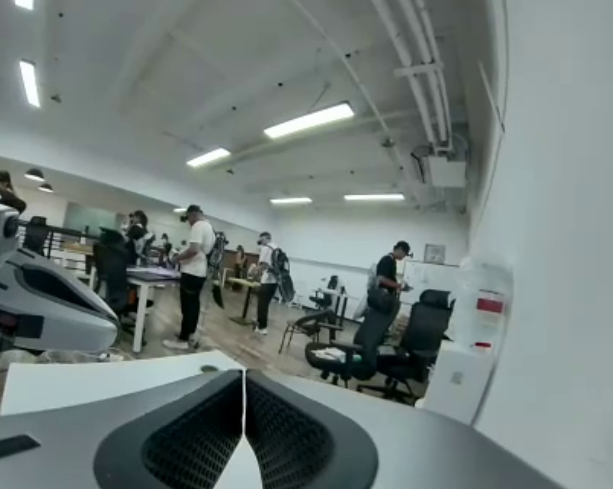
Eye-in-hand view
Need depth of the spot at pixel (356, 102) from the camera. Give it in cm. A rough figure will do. 299
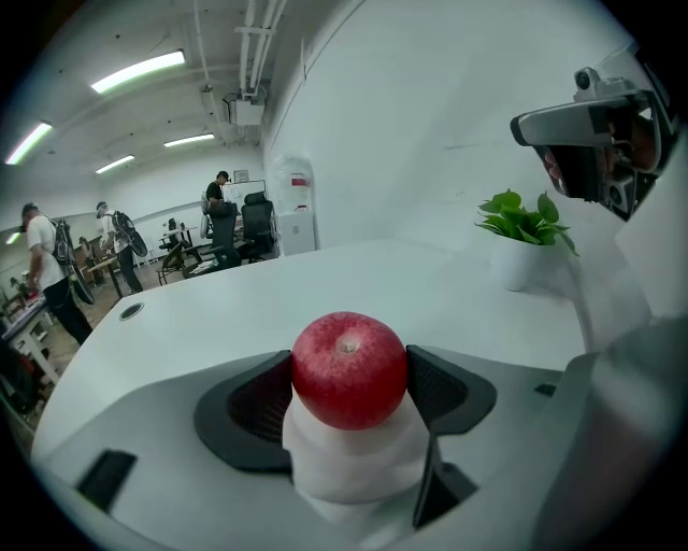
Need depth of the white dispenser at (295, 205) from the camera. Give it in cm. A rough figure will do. 126
